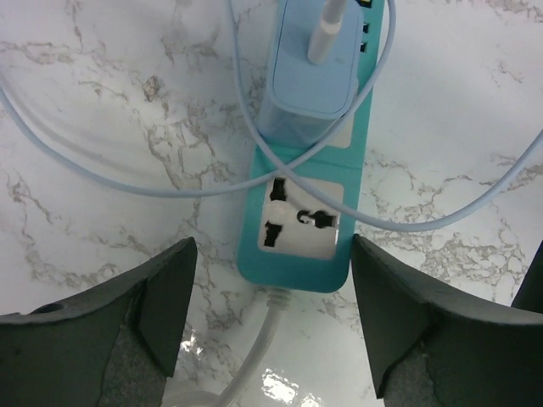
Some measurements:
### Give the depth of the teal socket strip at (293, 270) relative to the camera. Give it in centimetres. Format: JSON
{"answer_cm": 13.9}

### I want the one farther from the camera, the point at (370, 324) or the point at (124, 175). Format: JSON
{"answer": "point at (124, 175)"}

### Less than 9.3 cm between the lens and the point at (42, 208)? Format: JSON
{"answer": false}

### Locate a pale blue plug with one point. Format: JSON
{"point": [310, 72]}

